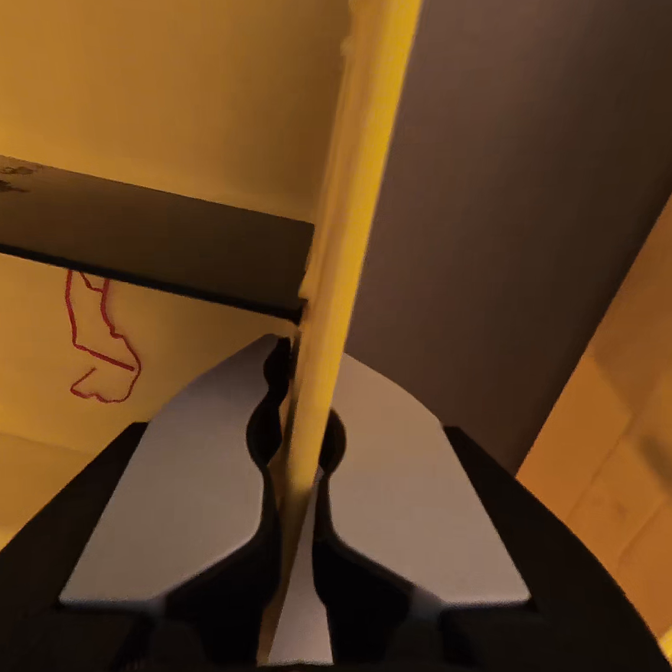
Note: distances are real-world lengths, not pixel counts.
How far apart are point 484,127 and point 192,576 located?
144mm

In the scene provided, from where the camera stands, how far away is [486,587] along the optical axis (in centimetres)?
6.5

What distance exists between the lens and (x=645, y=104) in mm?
145

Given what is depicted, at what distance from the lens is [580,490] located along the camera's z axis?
142 mm

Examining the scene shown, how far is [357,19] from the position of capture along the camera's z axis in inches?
4.43

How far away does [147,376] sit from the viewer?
0.194m

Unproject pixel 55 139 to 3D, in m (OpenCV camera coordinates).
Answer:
(-0.095, -0.065, 0.159)

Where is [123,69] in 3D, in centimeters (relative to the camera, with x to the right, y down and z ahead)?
(-6.7, -8.2, 15.0)

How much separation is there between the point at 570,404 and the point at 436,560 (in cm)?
12.2

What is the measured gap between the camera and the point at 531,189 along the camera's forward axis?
6.18 inches

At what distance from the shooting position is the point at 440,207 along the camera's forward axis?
0.162 meters

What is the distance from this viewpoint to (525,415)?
18.9 cm

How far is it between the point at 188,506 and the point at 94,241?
0.069m

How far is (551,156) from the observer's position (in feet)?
0.500

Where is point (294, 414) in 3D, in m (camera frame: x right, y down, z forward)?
(-0.009, 0.016, 0.094)
